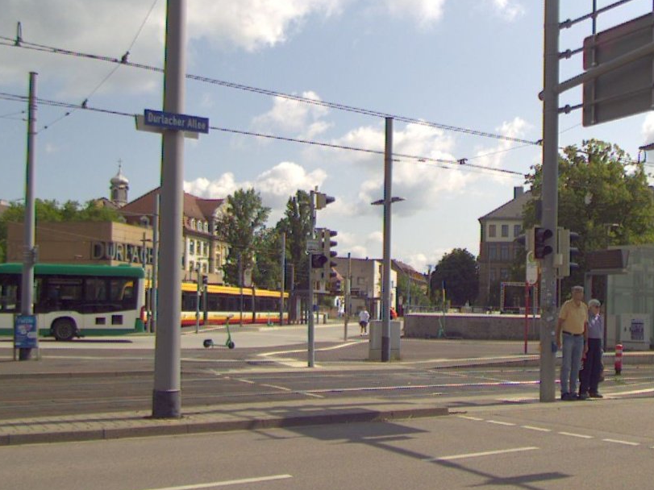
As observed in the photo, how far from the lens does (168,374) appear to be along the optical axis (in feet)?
34.1

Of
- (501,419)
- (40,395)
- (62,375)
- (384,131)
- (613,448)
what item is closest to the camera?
(613,448)

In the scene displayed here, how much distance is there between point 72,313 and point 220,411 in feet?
86.4

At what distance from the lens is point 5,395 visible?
13274 mm

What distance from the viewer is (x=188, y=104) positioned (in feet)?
34.8

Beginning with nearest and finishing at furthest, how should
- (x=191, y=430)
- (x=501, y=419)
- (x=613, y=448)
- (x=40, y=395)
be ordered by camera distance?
(x=613, y=448) → (x=191, y=430) → (x=501, y=419) → (x=40, y=395)

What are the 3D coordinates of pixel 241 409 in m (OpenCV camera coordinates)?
(-1.13, 2.11, 10.52)

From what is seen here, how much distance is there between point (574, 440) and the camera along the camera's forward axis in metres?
8.46

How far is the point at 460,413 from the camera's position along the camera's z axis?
35.6 feet

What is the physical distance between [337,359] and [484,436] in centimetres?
1363

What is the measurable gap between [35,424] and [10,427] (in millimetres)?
308

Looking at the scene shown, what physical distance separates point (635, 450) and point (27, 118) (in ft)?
64.3

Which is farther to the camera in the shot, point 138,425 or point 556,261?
point 556,261

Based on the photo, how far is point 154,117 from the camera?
10405 millimetres

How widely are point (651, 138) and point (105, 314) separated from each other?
25.4 m

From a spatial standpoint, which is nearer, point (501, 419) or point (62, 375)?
point (501, 419)

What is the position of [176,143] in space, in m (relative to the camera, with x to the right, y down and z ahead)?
(-1.98, -1.28, 10.74)

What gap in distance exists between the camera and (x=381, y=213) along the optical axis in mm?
24594

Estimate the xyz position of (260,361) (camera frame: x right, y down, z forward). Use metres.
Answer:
(-1.72, 2.96, 20.99)

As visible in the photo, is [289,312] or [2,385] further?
[289,312]

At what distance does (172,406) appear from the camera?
1060cm

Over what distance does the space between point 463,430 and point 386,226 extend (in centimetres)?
1574

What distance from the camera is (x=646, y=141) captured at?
15849 mm
